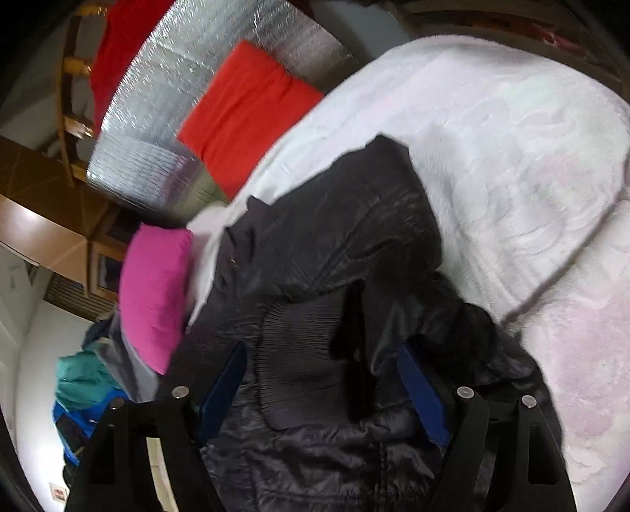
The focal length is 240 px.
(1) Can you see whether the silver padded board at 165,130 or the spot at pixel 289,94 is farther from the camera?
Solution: the silver padded board at 165,130
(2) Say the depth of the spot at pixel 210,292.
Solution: ~391 mm
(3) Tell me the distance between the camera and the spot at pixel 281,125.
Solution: ~510 mm
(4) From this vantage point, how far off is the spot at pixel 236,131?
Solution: ~551 mm
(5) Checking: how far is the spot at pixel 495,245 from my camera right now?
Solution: ~123 mm
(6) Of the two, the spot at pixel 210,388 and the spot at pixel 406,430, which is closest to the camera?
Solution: the spot at pixel 210,388
